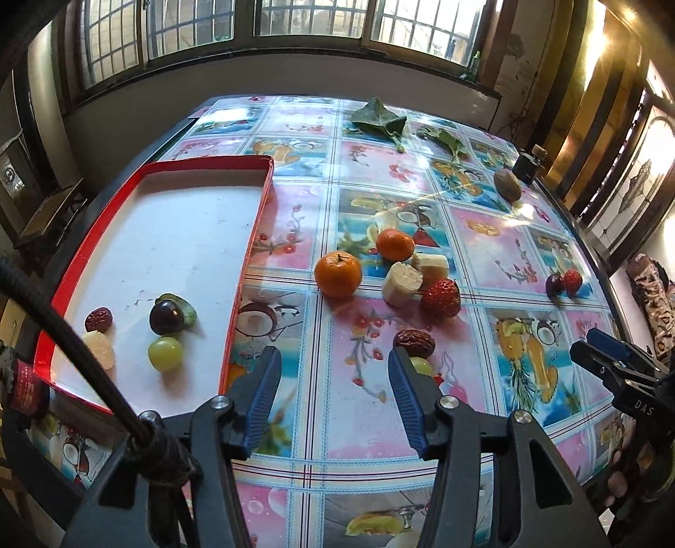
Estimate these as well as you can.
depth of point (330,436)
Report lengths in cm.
14.5 cm, roughly.
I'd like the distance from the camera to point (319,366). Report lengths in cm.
I'd estimate 17.2 cm.
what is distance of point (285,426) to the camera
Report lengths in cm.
14.5 cm or so.
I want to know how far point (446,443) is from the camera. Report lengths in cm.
6.0 cm, roughly.
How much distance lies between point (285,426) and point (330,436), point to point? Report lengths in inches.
1.1 in
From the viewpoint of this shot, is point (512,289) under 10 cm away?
no
